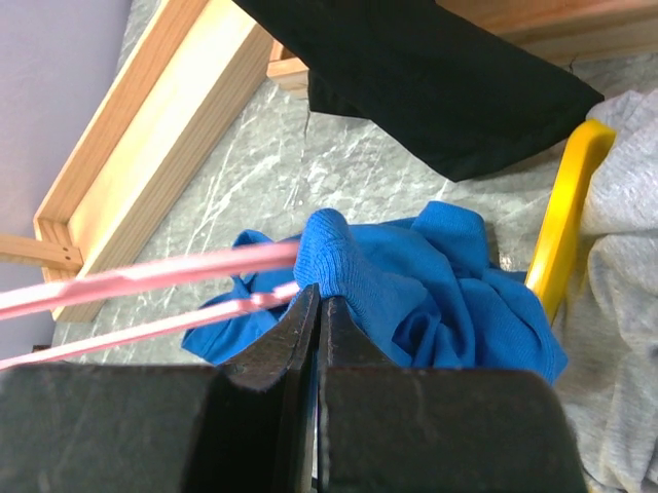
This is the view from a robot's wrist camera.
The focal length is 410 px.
- From the viewpoint of this shot, is the point at 506,112 under 12 centimetres away? Yes or no?
- no
- Work out how far the point at 66,235 is from the camera's viewpoint. A rough figure will do.
- 71 centimetres
- camera to the point at 634,349 distance pls
A rough figure will do.
- 21 centimetres
- Of the point at 0,197 and the point at 542,186, which sits deeper in the scene?
- the point at 0,197
